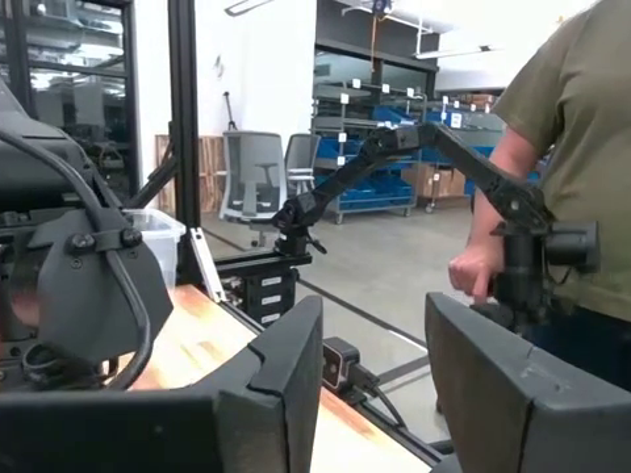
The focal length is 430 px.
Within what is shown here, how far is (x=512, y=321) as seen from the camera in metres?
0.52

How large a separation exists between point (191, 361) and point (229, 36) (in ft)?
16.02

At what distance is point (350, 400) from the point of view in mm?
475

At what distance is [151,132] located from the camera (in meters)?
5.02

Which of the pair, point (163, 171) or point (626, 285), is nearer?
point (626, 285)

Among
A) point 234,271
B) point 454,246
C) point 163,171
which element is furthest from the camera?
point 454,246

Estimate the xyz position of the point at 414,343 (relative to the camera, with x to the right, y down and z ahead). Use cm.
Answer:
(57.8, 62.2, 243.8)

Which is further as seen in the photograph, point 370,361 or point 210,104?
point 210,104

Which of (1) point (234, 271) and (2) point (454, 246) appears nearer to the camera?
(1) point (234, 271)

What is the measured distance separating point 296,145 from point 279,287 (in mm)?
2895

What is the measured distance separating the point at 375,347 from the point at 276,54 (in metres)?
3.49

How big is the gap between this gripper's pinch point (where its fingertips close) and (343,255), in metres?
4.04

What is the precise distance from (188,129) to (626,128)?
0.68 metres

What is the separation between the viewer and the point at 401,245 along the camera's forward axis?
15.076 ft

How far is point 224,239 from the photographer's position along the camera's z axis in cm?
362.6

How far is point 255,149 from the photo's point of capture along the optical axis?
334.3 cm

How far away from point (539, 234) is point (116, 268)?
486mm

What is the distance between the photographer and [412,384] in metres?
2.04

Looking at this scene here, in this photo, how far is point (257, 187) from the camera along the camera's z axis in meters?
3.41

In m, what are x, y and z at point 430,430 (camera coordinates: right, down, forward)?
(0.477, 0.804, 1.724)

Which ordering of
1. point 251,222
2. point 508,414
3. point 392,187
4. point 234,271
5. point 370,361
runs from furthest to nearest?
point 392,187 → point 251,222 → point 370,361 → point 234,271 → point 508,414

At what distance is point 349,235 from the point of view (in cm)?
492.7

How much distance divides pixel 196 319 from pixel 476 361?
64.9cm

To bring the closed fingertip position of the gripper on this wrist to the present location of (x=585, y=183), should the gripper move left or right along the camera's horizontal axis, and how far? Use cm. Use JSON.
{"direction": "right", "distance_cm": 36.3}

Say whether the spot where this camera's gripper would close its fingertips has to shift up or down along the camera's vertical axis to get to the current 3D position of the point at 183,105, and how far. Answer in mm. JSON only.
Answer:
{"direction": "up", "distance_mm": 248}

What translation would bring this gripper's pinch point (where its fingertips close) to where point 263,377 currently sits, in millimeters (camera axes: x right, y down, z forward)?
(-24, 1, -44)

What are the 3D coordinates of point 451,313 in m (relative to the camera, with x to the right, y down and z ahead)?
(0.029, 0.017, 0.090)
